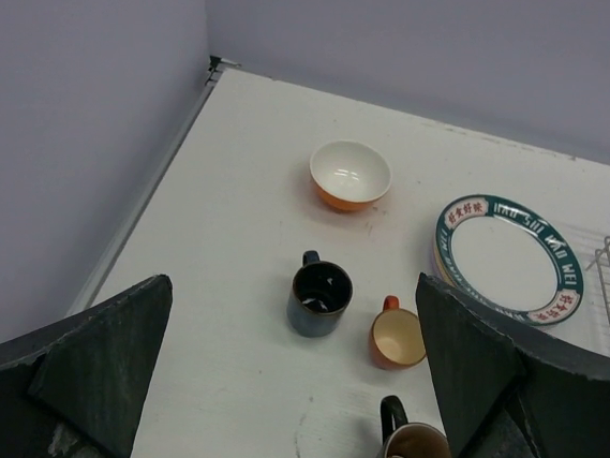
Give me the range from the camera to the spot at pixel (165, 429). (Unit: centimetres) 41.0 cm
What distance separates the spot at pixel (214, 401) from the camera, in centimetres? 43.0 cm
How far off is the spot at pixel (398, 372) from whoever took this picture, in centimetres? 47.3 cm
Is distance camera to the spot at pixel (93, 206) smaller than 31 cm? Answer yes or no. no
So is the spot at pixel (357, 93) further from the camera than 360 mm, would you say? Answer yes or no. yes
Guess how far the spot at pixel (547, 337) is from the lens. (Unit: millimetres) 87 mm
